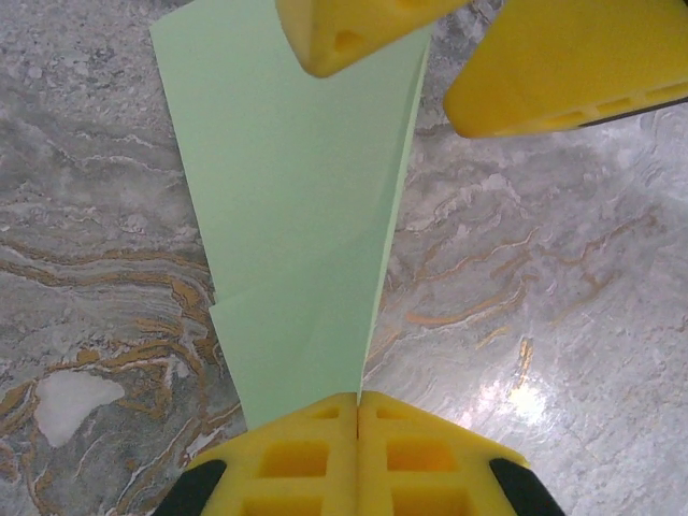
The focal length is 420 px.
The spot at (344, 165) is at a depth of one hundred fifty-five millimetres.
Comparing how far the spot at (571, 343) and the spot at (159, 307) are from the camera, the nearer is the spot at (159, 307).
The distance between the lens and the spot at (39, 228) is one hundred twenty-three millimetres.
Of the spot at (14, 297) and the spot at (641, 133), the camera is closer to the spot at (14, 297).
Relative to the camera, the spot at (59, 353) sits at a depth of one hundred eighteen millimetres.
